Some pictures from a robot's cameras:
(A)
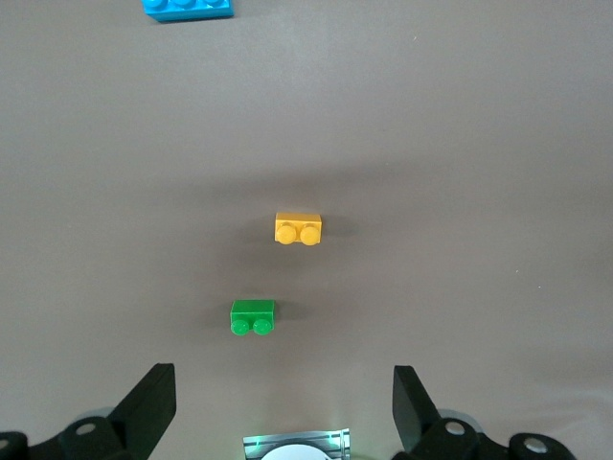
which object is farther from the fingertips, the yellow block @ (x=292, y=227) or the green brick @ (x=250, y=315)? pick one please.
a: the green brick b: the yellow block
a
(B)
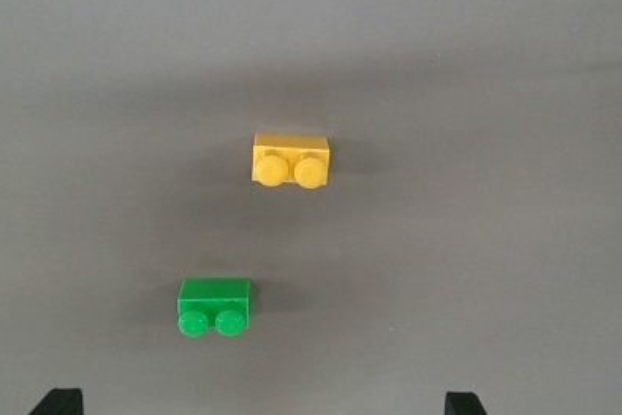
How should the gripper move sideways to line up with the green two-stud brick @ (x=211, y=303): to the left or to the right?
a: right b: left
b
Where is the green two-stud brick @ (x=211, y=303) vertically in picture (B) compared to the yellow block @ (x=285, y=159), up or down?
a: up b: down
b
